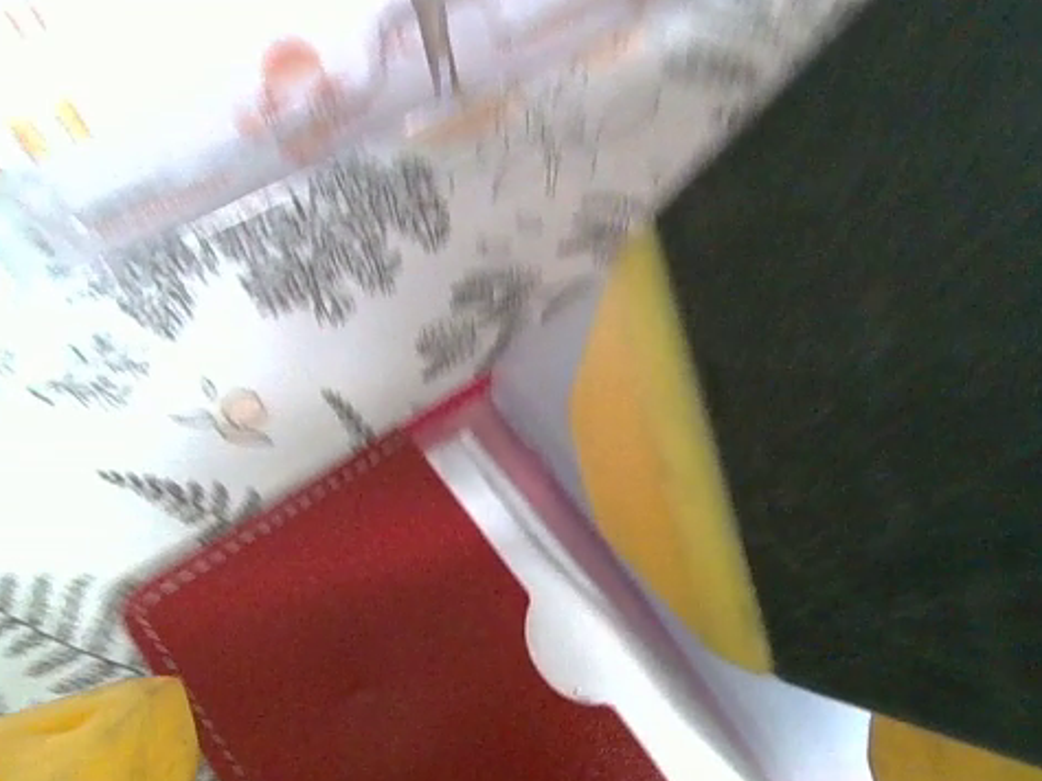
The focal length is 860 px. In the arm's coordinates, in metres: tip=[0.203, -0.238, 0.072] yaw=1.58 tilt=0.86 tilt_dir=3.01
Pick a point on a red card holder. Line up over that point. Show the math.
Red card holder: at (411, 779)
Spot straight below the gripper: (483, 726)
Offset right in the picture ≈ -0.011 m
Offset up in the picture ≈ -0.009 m
Picture right, in the arm's axes = (cos(yaw), sin(yaw)) = (cos(1.58), sin(1.58)) = (-0.009, 1.000)
Picture up, in the arm's axes = (-sin(yaw), cos(yaw)) = (-1.000, -0.009)
Move = offset right × picture right + offset up × picture up = -0.011 × (-0.009, 1.000) + (-0.009) × (-1.000, -0.009) = (0.009, -0.011) m
Target = tip + move = (0.203, -0.238) + (0.009, -0.011) = (0.212, -0.249) m
Distance to move = √(0.009² + (-0.011)²) = 0.014 m
Lined up before moving (within 0.02 m)? 0.014 < 0.02, so yes
